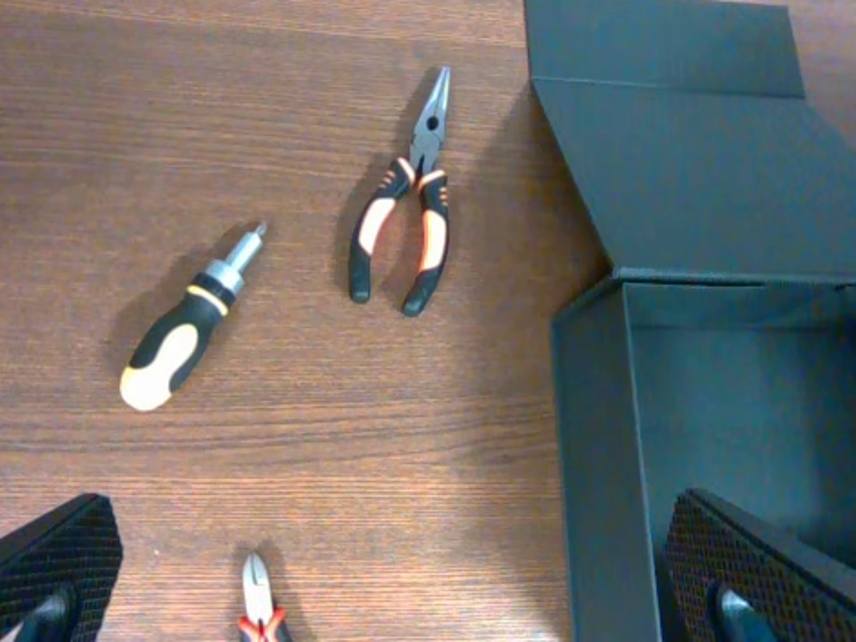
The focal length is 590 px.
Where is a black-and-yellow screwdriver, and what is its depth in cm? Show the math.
Location: (187, 325)
Endpoints: (131, 404), (261, 226)
Size in the image = √((261 - 131)² + (404 - 226)²) = 220 px
Real size ≈ 11.7 cm
Depth = focal length · real size / size in the image = 590 · 11.7 / 220 = 31.4 cm
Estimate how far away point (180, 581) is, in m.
0.293
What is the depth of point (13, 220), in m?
0.328
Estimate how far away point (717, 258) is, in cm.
28.5
